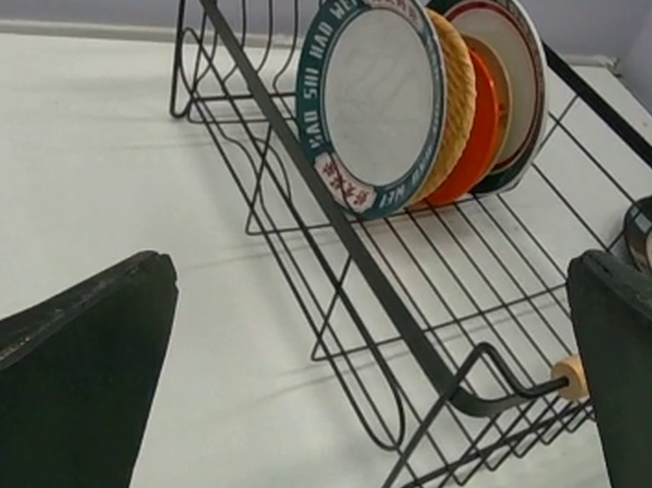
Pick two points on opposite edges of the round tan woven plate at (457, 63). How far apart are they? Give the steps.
Actual span ~ 12.6 cm
Edges: (441, 183), (455, 29)
Span in the image = sqrt((455 - 441)**2 + (183 - 29)**2) = 155 px
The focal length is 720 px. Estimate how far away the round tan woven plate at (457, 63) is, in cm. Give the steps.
Distance = focal length * actual span / span in the image = 720 * 12.6 / 155 = 58.5 cm
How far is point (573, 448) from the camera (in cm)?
53.1
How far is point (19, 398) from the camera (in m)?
0.089
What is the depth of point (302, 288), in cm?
55.3
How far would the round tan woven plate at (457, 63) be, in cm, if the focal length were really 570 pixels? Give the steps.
Distance = focal length * actual span / span in the image = 570 * 12.6 / 155 = 46.3 cm
